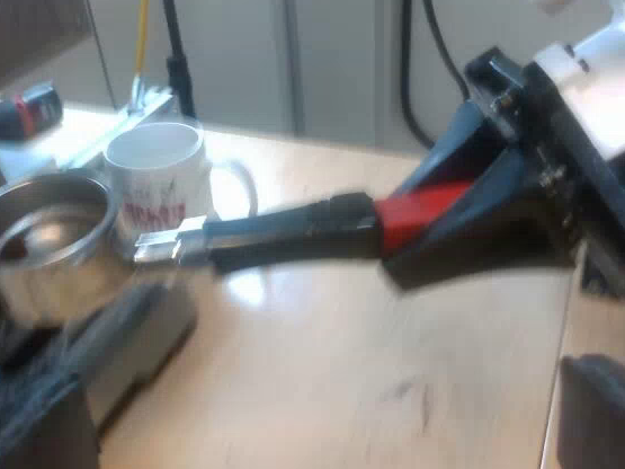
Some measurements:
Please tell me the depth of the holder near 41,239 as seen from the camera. 28.3 centimetres.
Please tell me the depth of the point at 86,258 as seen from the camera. 26.0 centimetres.
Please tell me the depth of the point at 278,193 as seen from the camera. 66.0 centimetres.
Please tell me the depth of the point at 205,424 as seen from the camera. 43.3 centimetres.
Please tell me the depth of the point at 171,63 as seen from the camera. 108.2 centimetres.
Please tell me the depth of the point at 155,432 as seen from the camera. 43.0 centimetres.
